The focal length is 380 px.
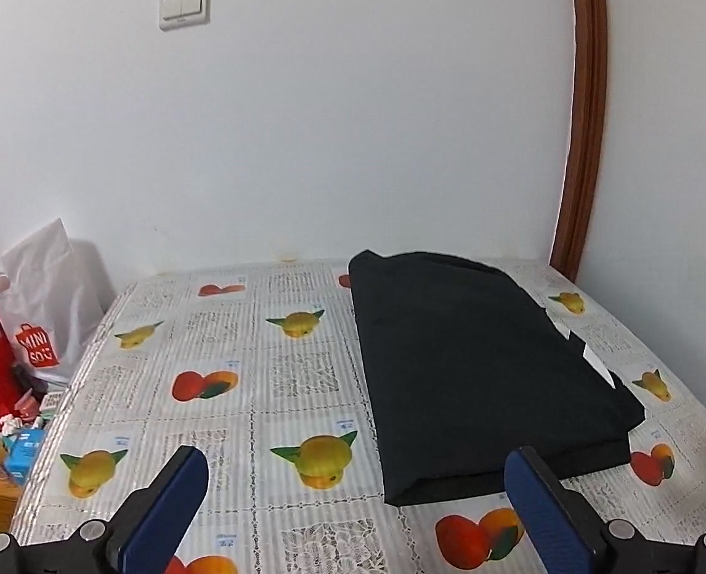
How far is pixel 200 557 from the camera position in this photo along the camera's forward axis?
216 mm

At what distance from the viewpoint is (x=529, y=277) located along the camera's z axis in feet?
2.235

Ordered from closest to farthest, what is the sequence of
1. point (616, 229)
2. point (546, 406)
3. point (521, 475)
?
point (521, 475) → point (546, 406) → point (616, 229)

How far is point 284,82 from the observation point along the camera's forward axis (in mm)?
588

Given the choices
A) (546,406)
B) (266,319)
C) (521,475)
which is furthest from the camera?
(266,319)

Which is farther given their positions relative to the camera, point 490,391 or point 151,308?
point 151,308

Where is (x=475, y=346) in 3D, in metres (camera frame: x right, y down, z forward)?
(0.126, 0.059, 0.372)

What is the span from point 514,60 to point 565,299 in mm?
488

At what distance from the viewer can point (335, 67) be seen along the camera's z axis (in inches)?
23.25

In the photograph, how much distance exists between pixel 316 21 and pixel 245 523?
72.0 cm

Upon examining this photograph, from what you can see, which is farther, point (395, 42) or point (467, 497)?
point (395, 42)

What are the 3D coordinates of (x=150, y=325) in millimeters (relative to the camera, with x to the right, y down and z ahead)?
(-308, 49, 517)

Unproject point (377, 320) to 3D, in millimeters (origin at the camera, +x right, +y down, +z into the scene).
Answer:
(28, 39, 433)

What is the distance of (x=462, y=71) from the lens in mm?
622

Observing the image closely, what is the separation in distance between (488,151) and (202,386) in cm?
66.0

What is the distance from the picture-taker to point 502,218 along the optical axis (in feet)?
2.514

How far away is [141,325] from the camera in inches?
20.36

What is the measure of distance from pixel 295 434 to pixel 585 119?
81.5 centimetres

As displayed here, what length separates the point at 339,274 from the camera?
2.201 ft

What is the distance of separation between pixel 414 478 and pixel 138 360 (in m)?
0.387

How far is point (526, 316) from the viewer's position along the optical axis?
408 millimetres

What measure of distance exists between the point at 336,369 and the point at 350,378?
2.3 cm

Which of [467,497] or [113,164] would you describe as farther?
[113,164]
